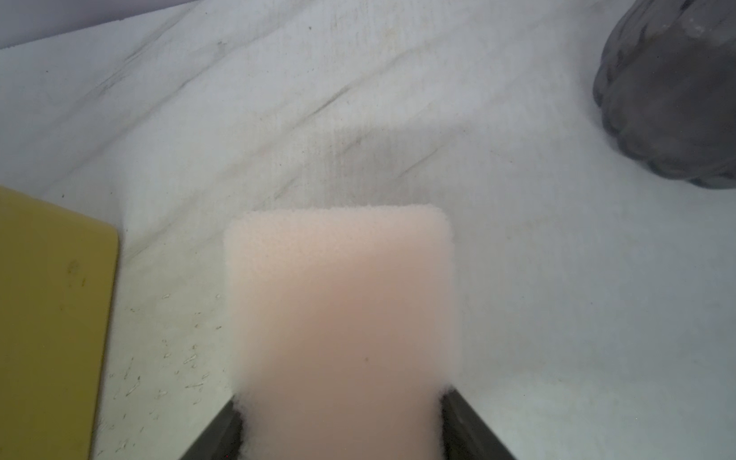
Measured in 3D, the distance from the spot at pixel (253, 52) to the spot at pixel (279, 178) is 10.1 centimeters.
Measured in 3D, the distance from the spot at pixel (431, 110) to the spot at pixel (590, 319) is 13.2 centimeters.
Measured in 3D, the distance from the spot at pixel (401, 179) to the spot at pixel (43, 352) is 20.5 centimeters.
